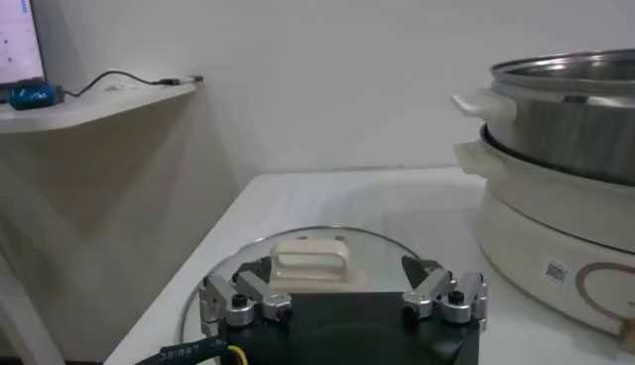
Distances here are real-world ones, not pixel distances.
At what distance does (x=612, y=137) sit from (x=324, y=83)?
49.0 centimetres

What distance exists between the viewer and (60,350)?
105.3 centimetres

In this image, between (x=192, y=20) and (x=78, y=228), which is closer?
(x=192, y=20)

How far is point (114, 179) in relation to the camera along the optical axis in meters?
0.782

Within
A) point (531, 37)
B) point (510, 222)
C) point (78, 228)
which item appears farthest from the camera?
point (78, 228)

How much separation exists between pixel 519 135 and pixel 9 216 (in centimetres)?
117.1

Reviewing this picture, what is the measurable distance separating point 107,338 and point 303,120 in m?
0.939

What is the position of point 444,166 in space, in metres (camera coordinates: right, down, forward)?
(0.258, -0.041, 0.679)

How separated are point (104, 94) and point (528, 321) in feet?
2.295

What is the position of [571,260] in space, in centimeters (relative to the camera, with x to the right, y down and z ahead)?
(21.9, 6.5, 28.1)

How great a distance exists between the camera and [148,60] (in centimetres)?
67.1

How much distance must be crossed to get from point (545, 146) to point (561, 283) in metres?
0.126

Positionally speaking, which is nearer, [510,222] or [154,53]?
[510,222]

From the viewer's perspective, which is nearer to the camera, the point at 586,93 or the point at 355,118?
the point at 586,93

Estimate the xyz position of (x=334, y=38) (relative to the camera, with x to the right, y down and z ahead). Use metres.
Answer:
(0.027, -0.277, 0.611)

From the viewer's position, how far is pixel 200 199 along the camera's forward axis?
0.779m

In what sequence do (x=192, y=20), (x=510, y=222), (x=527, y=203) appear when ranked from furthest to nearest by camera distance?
(x=192, y=20)
(x=510, y=222)
(x=527, y=203)

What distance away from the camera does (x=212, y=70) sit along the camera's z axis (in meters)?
0.662

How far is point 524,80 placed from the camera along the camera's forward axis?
0.278 meters

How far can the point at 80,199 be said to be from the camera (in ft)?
2.676

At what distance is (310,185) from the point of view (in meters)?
0.647

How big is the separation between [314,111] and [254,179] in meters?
0.192

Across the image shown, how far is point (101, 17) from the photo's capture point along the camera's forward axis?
649 mm
